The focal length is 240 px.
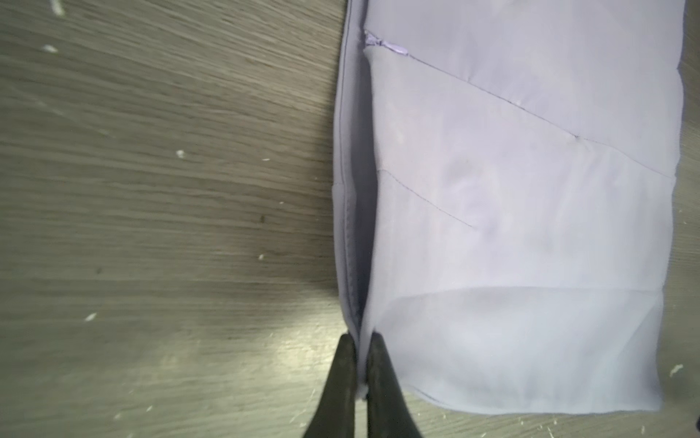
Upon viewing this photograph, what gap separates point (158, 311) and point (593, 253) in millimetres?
275

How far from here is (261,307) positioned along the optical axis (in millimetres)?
126

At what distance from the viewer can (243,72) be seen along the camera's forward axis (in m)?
0.122

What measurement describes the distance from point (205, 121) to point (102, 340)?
0.322 ft

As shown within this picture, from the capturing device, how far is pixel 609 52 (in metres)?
0.201

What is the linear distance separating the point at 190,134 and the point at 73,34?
52 millimetres

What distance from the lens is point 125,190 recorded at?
0.105 m

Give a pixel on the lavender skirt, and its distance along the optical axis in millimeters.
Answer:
(522,227), 153 millimeters

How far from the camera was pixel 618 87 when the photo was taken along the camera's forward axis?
0.204 meters

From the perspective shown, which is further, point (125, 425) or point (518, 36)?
point (518, 36)

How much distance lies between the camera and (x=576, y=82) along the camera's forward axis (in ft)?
0.596

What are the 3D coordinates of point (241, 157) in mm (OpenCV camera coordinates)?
(-59, -24, 122)

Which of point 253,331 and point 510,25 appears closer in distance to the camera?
point 253,331

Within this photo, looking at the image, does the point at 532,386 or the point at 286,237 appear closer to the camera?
the point at 286,237

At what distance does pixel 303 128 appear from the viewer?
13.2 centimetres

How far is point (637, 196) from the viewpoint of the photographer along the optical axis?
0.674ft

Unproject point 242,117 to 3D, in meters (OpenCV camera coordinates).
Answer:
(-0.058, -0.043, 0.122)

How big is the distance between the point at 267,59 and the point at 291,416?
0.176 meters
